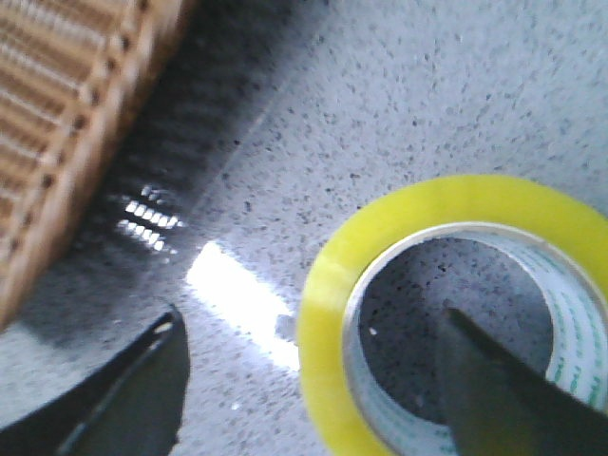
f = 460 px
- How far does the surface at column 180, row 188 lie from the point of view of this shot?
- Roughly 8.1 in from the viewpoint.
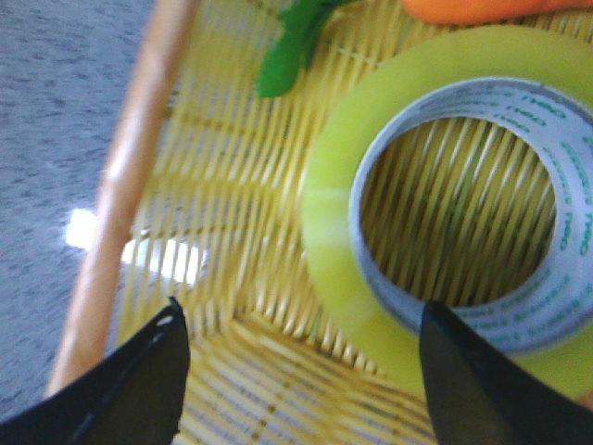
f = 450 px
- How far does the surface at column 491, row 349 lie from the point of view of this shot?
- Roughly 3.5 in from the viewpoint.
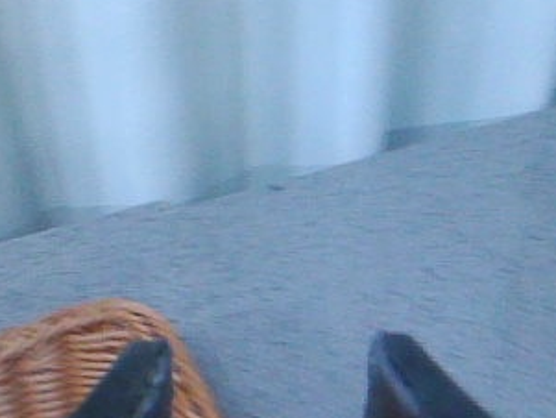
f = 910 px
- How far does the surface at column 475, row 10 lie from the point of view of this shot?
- Roughly 23.2 in from the viewpoint.
